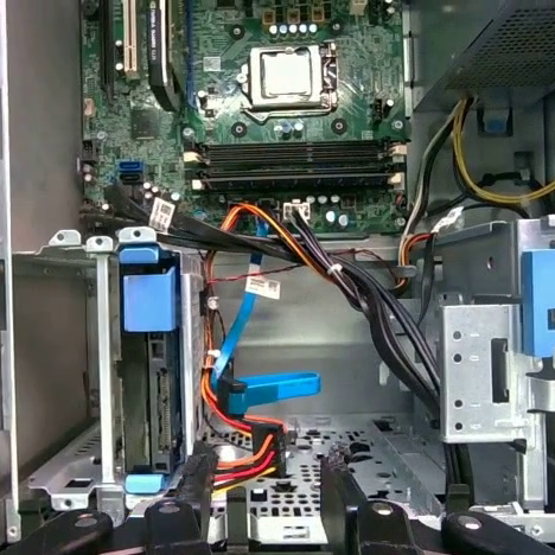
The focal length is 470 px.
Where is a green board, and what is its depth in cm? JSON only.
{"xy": [128, 125], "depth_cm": 35.7}
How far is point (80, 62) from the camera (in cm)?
36.1
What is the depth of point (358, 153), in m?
0.343
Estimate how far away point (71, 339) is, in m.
0.337
